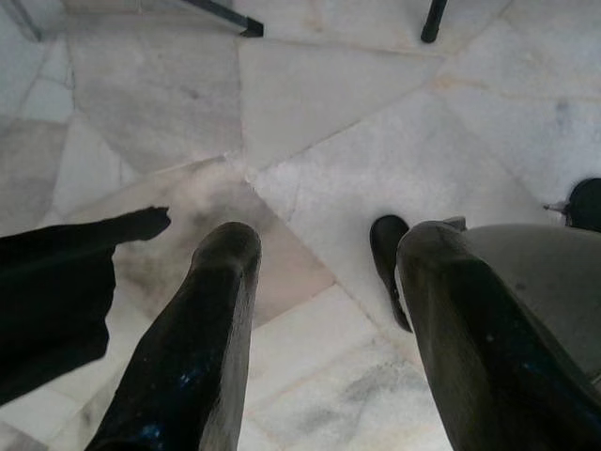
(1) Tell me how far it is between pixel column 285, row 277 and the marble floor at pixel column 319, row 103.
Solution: 27.7 centimeters.
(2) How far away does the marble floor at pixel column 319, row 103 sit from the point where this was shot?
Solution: 58.2 centimeters.
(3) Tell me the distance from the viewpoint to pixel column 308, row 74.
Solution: 58.2 centimeters.
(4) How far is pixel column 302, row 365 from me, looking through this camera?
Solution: 61.6 centimeters.
